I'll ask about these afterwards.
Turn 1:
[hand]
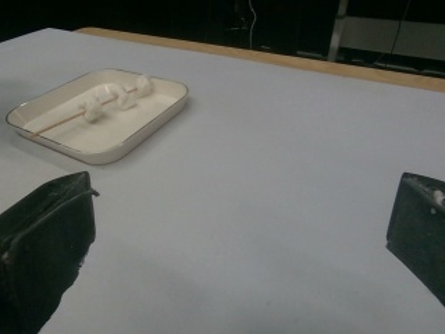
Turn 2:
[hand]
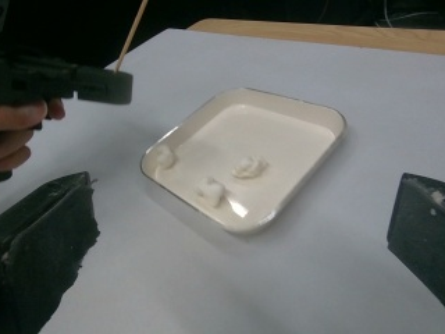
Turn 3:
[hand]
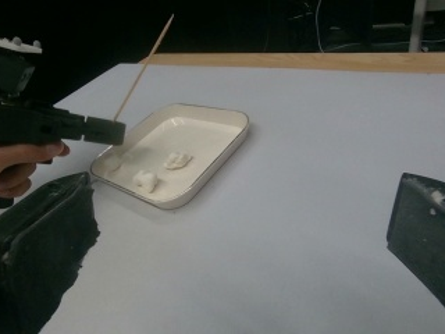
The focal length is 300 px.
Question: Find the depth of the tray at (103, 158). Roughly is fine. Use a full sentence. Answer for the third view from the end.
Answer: Seen from the camera, the tray at (103, 158) lies at a depth of 25 centimeters.

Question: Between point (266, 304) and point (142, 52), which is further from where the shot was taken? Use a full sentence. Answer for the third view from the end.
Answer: Comparing how far point (142, 52) and point (266, 304) are from the camera, the farther is point (142, 52).

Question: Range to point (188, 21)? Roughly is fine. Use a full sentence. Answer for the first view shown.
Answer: Point (188, 21) lies at roughly 153 centimeters from the camera.

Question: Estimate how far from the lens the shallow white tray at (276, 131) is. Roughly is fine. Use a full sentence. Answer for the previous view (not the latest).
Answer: The shallow white tray at (276, 131) lies at roughly 30 centimeters from the camera.

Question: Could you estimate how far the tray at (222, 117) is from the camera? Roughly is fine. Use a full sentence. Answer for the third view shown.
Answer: The tray at (222, 117) is at a depth of 37 centimeters.

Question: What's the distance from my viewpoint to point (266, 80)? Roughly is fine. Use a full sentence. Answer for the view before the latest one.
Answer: The distance between the lens and point (266, 80) is 37 centimeters.

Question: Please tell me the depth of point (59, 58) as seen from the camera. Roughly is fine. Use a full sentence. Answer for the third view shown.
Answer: The photo places point (59, 58) at a depth of 82 centimeters.

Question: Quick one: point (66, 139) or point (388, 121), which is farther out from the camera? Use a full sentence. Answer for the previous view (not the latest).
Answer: Looking at point (388, 121) and point (66, 139), the one further back is point (66, 139).

